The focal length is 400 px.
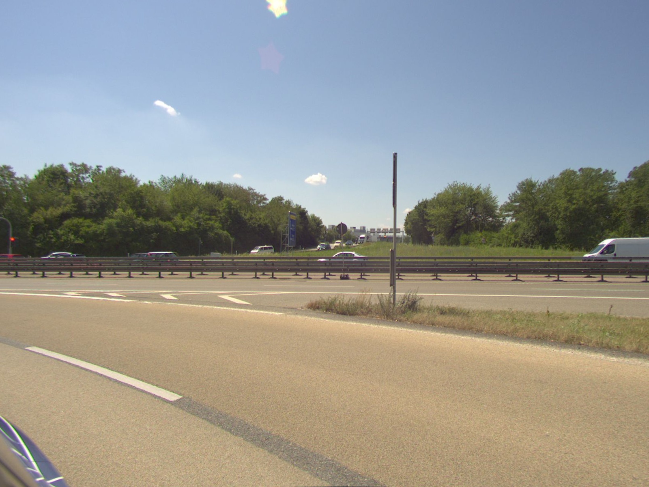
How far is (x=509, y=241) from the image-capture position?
70780mm

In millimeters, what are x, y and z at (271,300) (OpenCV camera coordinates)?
(-1379, 1464, 10741)

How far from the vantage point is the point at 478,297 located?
11.5m

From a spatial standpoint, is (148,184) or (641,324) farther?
(148,184)

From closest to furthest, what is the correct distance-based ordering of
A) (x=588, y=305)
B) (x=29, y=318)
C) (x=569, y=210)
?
1. (x=29, y=318)
2. (x=588, y=305)
3. (x=569, y=210)

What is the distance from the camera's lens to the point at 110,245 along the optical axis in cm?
7015

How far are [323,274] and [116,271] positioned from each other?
12.5m

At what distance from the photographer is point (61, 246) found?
219ft

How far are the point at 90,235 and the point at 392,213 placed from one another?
71.5m

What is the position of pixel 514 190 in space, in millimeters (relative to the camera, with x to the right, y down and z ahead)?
(34249, -9228, 70962)

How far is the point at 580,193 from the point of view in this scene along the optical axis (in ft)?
197

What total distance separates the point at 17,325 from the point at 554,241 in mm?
70785

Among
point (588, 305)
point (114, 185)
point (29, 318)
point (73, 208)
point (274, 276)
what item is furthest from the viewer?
point (114, 185)

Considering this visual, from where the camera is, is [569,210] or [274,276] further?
[569,210]

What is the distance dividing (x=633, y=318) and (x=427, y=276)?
46.6ft

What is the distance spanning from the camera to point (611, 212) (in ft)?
205

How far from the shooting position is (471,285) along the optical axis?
56.2ft

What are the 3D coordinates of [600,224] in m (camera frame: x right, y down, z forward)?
(42.92, -2.87, 60.81)

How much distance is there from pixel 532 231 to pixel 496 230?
1136cm

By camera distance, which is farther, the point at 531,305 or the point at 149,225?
the point at 149,225

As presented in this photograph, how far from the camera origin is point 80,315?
9145mm

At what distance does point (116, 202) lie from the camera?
2937 inches

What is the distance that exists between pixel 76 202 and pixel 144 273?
179 ft
